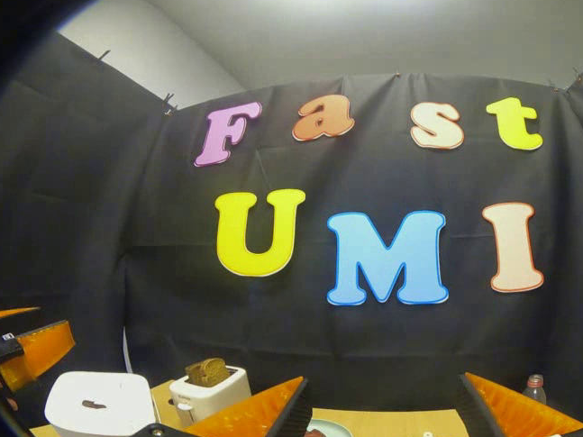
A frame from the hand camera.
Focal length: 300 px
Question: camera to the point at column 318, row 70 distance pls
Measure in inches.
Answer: around 96.9 in

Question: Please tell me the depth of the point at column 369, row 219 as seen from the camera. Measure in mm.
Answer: around 855 mm

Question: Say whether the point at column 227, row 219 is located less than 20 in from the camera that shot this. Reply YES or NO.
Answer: NO

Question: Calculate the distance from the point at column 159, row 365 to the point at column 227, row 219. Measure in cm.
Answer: around 69.8 cm

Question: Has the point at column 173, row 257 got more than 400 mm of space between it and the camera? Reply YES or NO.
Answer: YES

